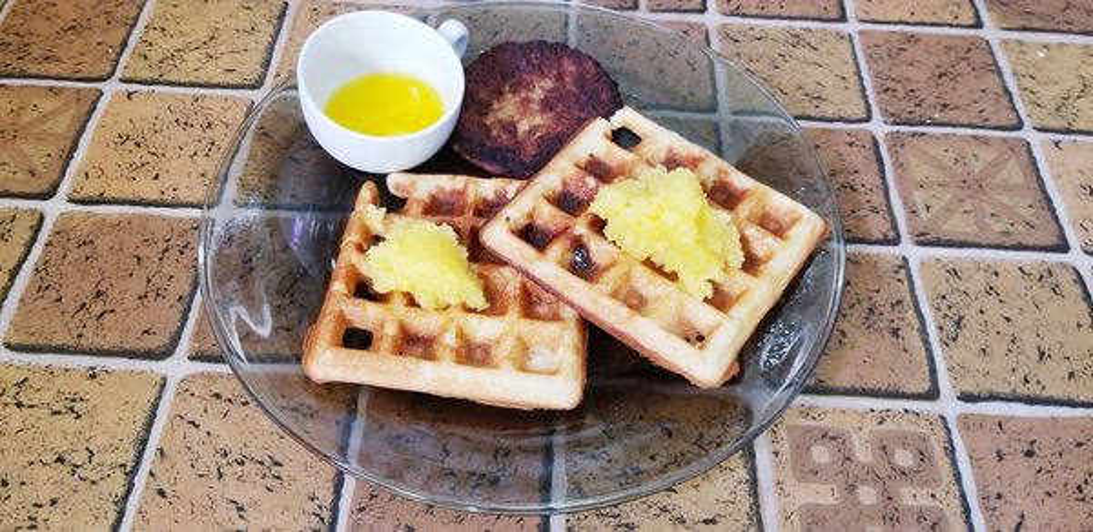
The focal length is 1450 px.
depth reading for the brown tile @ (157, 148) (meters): 0.65
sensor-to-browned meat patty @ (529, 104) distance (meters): 0.64
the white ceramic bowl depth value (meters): 0.64
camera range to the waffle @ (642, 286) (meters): 0.57
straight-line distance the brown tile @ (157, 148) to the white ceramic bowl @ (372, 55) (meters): 0.11
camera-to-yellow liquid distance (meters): 0.63
